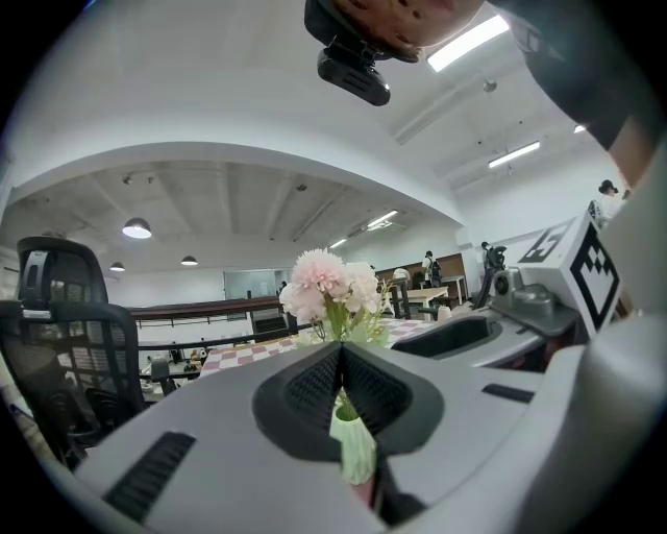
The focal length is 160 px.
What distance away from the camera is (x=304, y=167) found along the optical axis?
1.436 meters

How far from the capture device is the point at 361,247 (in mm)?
6434

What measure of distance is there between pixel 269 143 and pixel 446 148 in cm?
365.4

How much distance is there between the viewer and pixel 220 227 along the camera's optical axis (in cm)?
410.0

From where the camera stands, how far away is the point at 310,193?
3.444m

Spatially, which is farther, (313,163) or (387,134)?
(387,134)

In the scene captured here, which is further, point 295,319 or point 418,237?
point 418,237

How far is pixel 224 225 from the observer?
13.313 feet

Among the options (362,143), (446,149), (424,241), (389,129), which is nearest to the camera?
(362,143)

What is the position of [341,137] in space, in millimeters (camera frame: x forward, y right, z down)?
(1654, 86, -1639)

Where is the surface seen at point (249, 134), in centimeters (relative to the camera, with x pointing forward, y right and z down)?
(105.2, -75.8, -118.8)

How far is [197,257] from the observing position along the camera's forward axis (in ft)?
13.488

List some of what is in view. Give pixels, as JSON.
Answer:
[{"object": "vase", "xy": [354, 448]}]

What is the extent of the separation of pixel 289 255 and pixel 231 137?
16.300 ft

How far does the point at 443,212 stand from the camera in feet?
10.131

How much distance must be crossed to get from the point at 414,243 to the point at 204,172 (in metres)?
6.131

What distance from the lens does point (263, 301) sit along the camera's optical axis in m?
0.963

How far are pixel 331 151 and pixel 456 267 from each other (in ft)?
17.264
